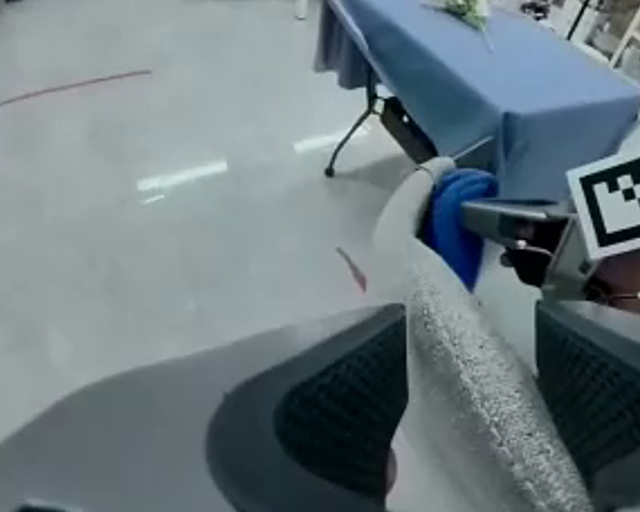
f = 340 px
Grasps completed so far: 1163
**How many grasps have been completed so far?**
So far, 1163 grasps have been completed.

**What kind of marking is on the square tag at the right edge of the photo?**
It has a black and white pattern of blocky squares.

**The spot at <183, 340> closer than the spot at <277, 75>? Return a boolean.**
true

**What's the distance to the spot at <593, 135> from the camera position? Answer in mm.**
512 mm

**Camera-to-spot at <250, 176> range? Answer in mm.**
1186 mm

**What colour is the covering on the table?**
The covering on the table is blue.

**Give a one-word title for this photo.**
Gripping

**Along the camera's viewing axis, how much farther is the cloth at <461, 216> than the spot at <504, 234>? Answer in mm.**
43 mm

